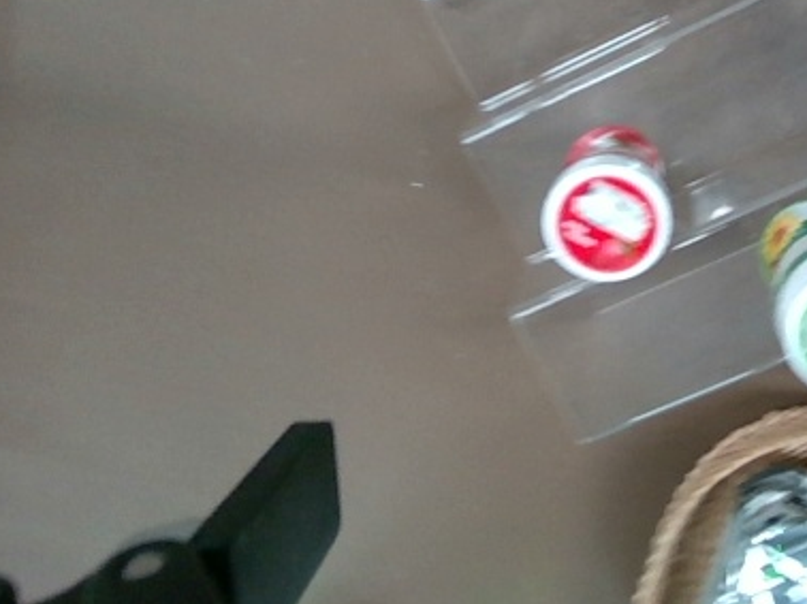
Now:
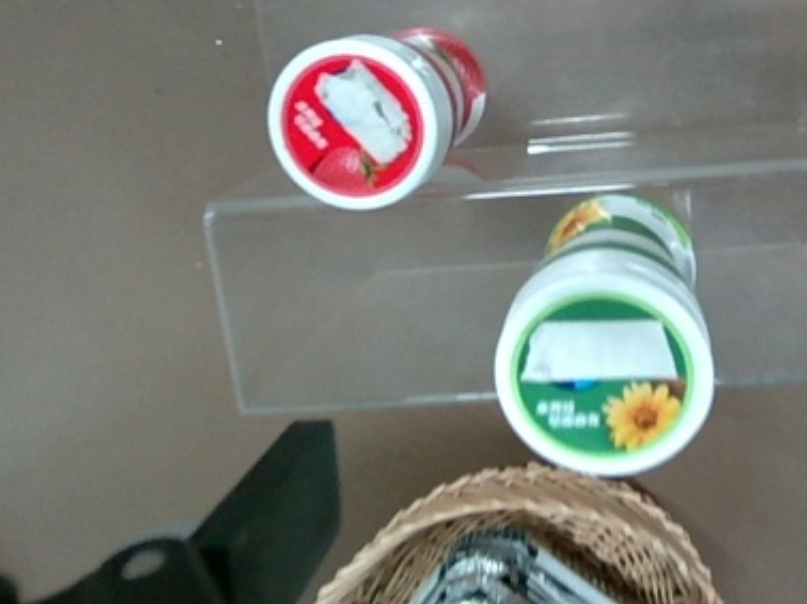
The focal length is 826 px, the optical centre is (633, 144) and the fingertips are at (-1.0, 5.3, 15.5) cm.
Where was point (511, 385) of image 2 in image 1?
[802, 357]
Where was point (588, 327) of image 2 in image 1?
out of view
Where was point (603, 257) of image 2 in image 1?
out of view
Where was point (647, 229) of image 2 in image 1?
out of view
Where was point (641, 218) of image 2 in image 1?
out of view
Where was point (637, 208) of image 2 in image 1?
out of view
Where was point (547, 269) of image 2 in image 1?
[792, 277]
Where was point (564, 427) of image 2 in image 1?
out of view
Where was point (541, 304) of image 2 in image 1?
[804, 301]
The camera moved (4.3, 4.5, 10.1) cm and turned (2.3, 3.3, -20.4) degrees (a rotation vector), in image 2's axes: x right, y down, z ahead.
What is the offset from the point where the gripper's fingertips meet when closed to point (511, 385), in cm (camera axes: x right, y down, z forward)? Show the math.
Match in image 1: (802, 357)
Lens distortion: small
Without the rotation = (802, 357) rotated by (-2.3, -3.3, 20.4) degrees = (665, 428)
Parallax in x = 665 − 511 = 154 px
Pixels from centre = 665 − 633 = 32 px
Depth = (focal length × move right − pixels from centre × move ahead) / parallax = (826 × 4.3 − 32 × 10.1) / 154 = (3551.8 − 323.2) / 154 = 3228.6 / 154 = 21.0 cm
Right of the camera = (x − centre x) × depth / focal length = (511 − 633) × 21.0 / 826 = -3.1 cm
Down from the camera = (y − centre y) × depth / focal length = (385 − 144) × 21.0 / 826 = 6.1 cm
Offset = (right, down, depth) − fingertips = (-3.1, 6.1, 21.0) − (-1.0, 5.3, 15.5) = (-2.1, 0.8, 5.5) cm
Between the fingers? no
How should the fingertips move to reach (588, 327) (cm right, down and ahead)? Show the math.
Match in image 1: out of view, so can't triangulate
Depth by eye ≈ 20.2 cm
Right of the camera = (x − centre x) × depth / focal length = (588 − 633) × 20.2 / 826 = -1.1 cm
Down from the camera = (y − centre y) × depth / focal length = (327 − 144) × 20.2 / 826 = 4.5 cm
Offset = (right, down, depth) − fingertips = (-1.1, 4.5, 20.2) − (-1.0, 5.3, 15.5) = (-0.1, -0.8, 4.7) cm
Between the fingers? no
